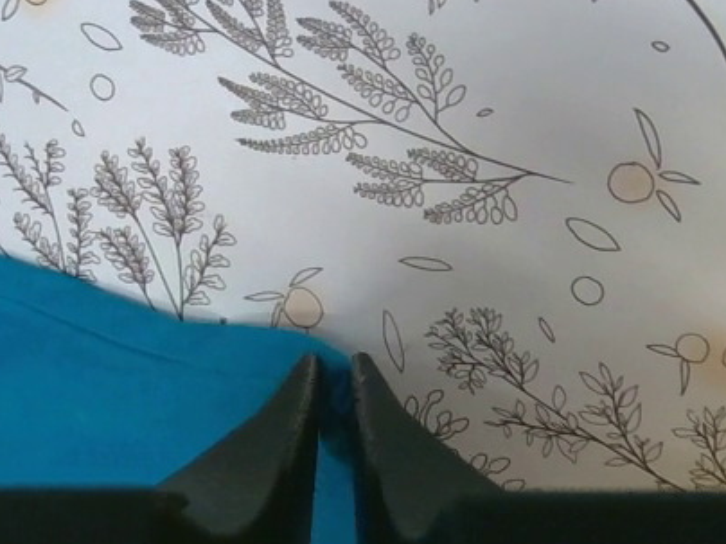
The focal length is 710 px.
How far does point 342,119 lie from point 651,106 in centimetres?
6.1

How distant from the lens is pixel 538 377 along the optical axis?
0.149 metres

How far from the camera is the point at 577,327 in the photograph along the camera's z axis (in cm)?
14.5

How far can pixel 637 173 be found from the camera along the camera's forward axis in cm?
13.8

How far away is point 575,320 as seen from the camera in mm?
145

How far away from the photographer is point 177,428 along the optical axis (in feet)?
0.560

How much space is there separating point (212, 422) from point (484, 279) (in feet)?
0.240

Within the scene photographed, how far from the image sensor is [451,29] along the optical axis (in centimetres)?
14.1

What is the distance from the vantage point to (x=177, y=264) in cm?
16.4

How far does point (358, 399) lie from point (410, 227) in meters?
0.046

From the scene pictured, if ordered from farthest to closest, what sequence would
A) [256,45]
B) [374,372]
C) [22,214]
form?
[22,214]
[256,45]
[374,372]

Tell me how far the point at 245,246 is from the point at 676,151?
0.299 feet

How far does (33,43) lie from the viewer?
0.538 ft

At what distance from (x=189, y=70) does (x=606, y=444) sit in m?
0.120

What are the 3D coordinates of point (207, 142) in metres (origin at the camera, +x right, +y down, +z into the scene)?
(-0.035, -0.029, 0.158)

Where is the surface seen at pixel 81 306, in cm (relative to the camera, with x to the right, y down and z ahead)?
(-6.9, 0.8, 17.2)

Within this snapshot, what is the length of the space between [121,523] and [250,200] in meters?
0.128

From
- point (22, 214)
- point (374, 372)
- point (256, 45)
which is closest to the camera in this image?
point (374, 372)

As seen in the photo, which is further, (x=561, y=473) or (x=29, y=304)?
(x=29, y=304)

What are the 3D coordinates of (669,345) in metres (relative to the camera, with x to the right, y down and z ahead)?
(0.061, 0.015, 0.141)

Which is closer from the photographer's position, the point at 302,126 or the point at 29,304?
the point at 302,126

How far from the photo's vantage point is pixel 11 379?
0.179m
